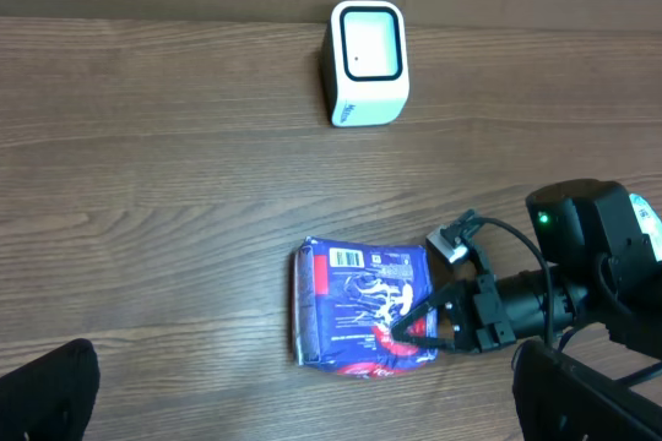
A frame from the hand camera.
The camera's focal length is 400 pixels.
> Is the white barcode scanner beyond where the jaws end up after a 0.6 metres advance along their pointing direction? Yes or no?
No
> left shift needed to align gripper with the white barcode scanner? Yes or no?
No
